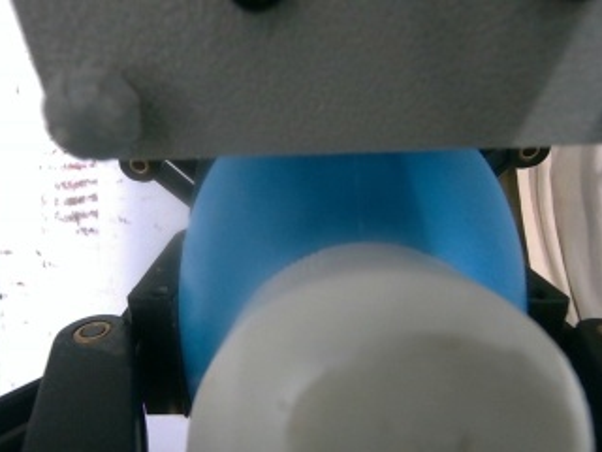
Is the camera closer to the white cap at column 388, row 362 than to the blue shoulder at column 341, row 221?
a: No
b: Yes
b
Which is the more distant of the spot at pixel column 23, row 142 and the spot at pixel column 452, row 419?
a: the spot at pixel column 452, row 419
b: the spot at pixel column 23, row 142
b
Which of the spot at pixel column 403, row 294 and the spot at pixel column 31, row 266 is at the front, depth-wise?
a: the spot at pixel column 403, row 294
b: the spot at pixel column 31, row 266
a
